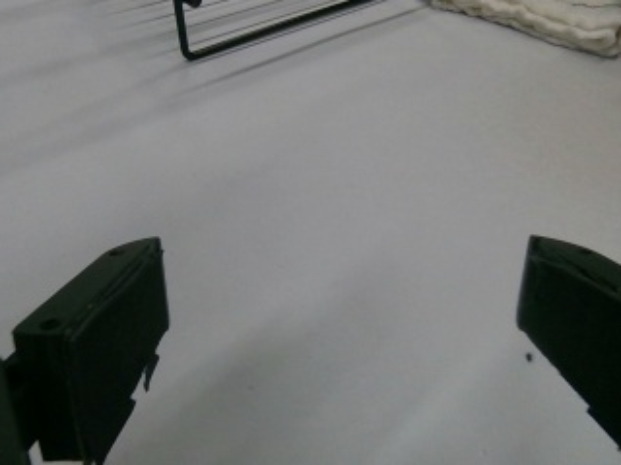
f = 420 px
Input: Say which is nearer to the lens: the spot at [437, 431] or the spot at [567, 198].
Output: The spot at [437, 431]
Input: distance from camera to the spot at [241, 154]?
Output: About 19.4 cm
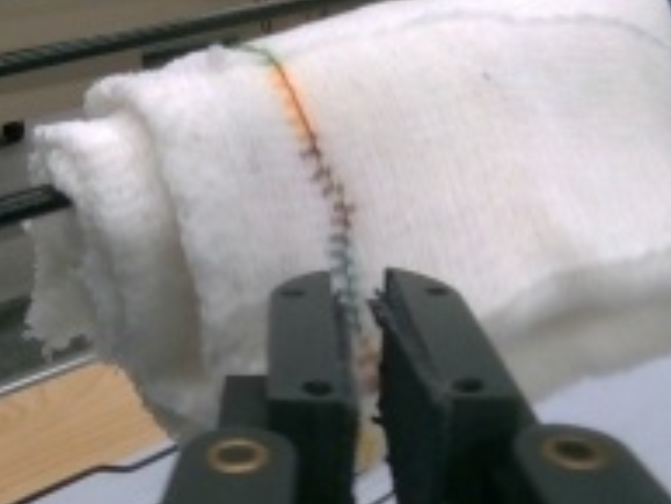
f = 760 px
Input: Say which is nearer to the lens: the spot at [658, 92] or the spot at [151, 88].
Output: The spot at [151, 88]
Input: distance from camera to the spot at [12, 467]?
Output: About 39.5 cm
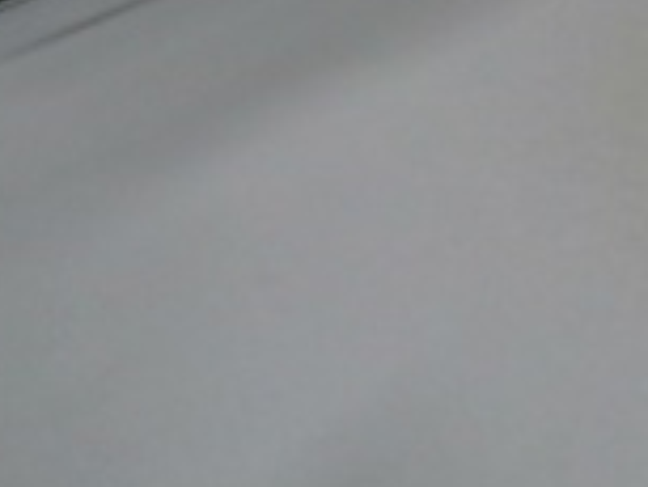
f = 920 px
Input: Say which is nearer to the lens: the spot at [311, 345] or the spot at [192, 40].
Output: The spot at [311, 345]
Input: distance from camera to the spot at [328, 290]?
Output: About 19.5 cm
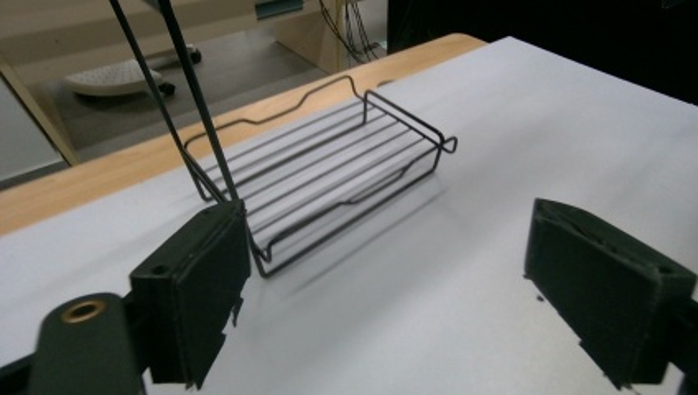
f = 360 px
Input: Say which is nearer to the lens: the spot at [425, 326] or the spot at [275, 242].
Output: The spot at [425, 326]
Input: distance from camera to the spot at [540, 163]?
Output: About 37.4 cm
